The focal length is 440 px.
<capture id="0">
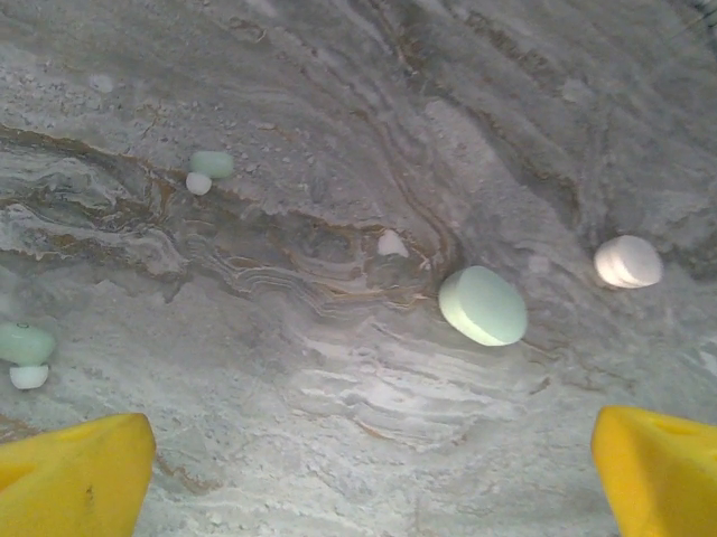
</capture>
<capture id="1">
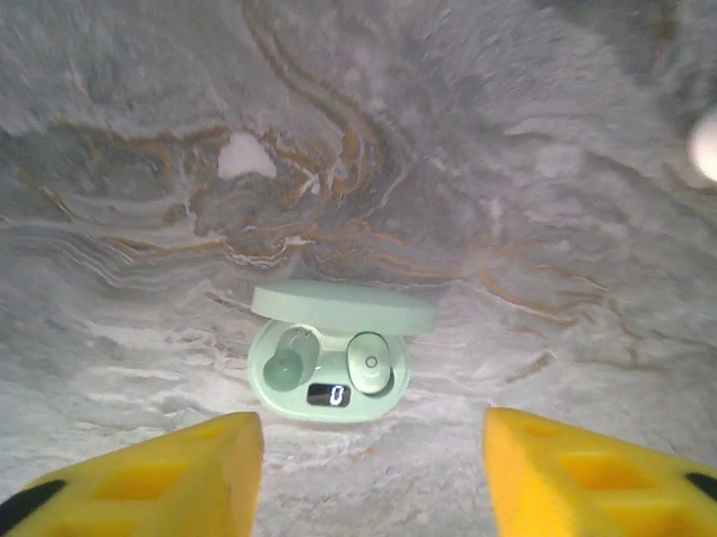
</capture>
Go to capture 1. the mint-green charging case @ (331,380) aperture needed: 0.057 m
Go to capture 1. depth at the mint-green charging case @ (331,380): 0.158 m
